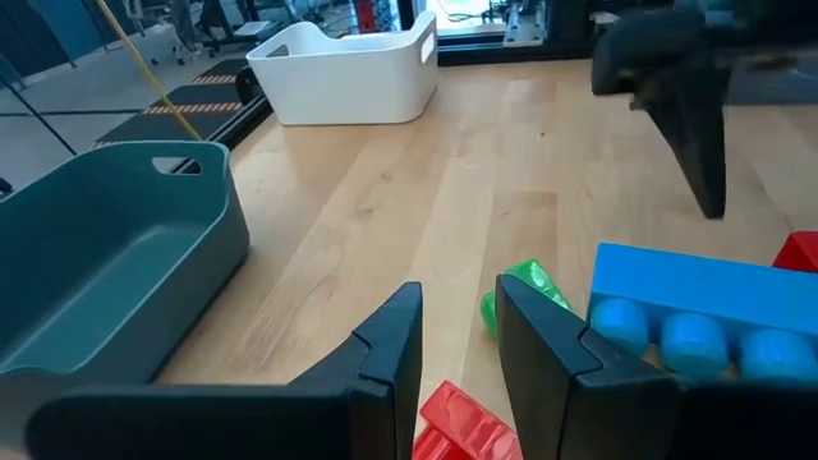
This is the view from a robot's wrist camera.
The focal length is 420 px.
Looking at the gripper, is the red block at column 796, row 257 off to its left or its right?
right

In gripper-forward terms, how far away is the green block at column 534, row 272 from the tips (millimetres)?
100

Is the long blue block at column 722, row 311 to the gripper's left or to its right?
right

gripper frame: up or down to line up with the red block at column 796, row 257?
down

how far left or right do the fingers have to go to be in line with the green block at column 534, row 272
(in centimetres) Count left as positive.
-5.3

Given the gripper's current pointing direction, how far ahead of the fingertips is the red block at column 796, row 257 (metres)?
0.100

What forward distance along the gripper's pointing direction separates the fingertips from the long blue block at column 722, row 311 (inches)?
2.7

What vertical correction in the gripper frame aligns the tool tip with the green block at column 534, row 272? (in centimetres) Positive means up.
-3.7

